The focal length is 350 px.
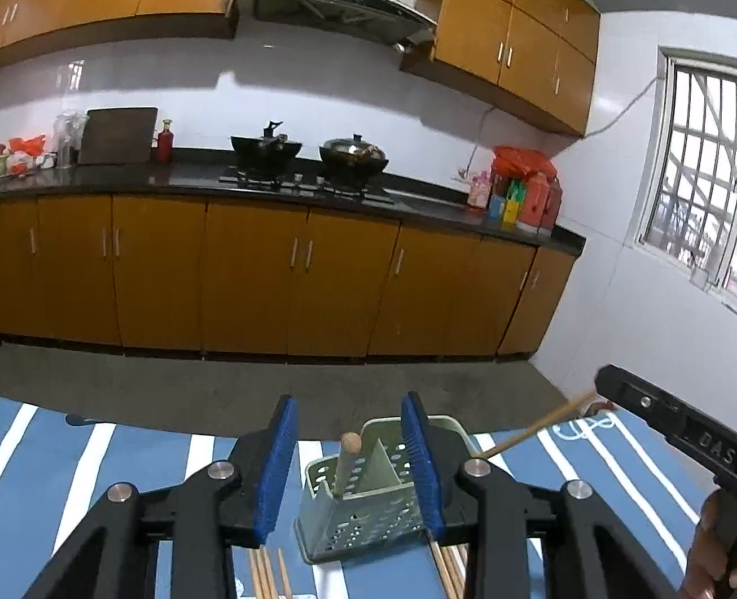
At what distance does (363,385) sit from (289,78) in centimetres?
153.5

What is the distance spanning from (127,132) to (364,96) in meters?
1.225

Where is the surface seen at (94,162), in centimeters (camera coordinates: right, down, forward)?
(-134.4, -70.7, 123.3)

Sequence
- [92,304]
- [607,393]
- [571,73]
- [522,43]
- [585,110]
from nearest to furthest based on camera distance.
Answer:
[607,393], [92,304], [522,43], [571,73], [585,110]

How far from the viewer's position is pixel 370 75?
1.557m

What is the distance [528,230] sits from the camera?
182.0cm

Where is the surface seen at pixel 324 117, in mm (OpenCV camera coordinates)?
(-214, -930, 1594)

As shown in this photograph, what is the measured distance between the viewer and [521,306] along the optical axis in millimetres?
1795

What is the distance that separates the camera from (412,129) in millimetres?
1753

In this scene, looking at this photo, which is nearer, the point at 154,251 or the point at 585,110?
the point at 154,251

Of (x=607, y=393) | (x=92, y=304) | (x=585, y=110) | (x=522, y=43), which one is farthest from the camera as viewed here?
(x=585, y=110)

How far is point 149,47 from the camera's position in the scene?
3.708 feet

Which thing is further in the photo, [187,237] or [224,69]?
[224,69]

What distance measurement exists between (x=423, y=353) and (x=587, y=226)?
1.220 m

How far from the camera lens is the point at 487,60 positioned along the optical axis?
4.356 ft

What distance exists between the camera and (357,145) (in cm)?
139.8

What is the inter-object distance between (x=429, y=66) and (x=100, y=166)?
5.423 ft

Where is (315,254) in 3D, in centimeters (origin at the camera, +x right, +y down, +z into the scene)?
(-20.3, -17.3, 133.1)

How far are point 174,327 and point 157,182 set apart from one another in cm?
59.3

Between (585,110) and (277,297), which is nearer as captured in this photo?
(277,297)

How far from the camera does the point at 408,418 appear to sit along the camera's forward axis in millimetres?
111

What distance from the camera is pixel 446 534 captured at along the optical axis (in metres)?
0.065

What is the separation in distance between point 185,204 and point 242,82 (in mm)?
793
